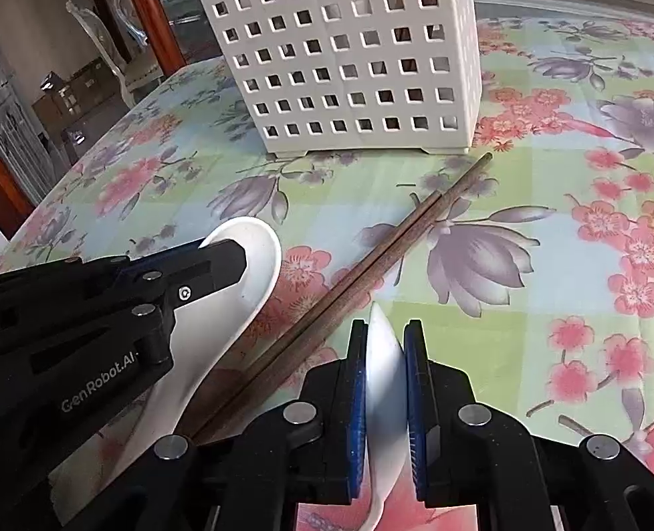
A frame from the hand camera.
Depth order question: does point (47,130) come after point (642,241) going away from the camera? yep
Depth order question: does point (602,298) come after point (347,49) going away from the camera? nope
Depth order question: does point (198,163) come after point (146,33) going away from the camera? nope
